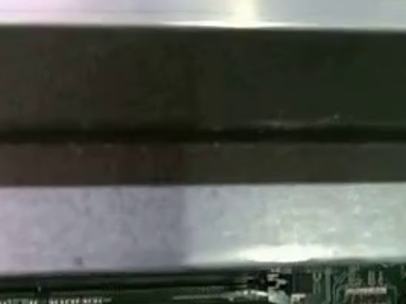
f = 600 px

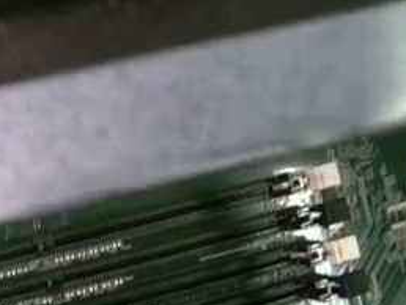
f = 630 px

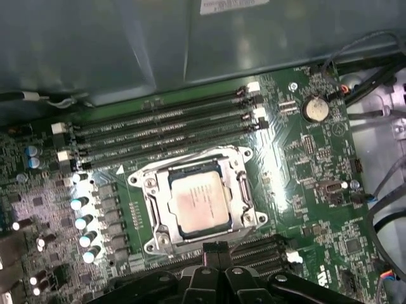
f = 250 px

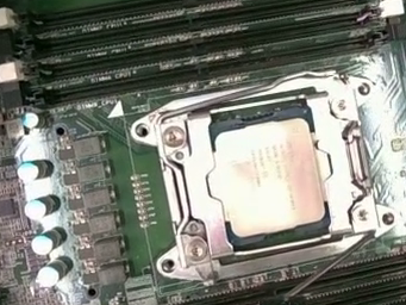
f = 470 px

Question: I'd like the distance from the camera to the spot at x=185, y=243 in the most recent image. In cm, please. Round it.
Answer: 19

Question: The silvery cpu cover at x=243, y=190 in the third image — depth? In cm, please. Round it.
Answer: 20

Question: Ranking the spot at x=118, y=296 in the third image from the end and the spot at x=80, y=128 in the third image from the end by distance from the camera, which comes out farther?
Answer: spot at x=118, y=296 in the third image from the end

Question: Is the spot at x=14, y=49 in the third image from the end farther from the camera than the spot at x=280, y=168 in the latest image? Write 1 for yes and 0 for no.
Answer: 0

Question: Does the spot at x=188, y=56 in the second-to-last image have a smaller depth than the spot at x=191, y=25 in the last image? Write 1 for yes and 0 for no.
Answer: 1

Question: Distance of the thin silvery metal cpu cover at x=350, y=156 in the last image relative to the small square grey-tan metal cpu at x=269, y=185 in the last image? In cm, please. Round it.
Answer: 4

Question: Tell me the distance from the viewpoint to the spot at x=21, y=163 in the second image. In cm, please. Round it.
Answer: 3

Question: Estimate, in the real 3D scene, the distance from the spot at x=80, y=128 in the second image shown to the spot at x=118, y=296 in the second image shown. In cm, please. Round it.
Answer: 15

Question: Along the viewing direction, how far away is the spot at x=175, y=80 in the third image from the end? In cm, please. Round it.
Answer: 3

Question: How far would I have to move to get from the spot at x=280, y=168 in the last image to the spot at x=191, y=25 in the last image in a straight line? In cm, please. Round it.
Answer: 7

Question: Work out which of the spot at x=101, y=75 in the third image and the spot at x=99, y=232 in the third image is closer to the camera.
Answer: spot at x=101, y=75 in the third image

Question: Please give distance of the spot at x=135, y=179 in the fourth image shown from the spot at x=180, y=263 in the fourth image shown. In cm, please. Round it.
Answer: 4

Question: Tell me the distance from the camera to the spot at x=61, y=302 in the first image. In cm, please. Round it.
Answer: 18

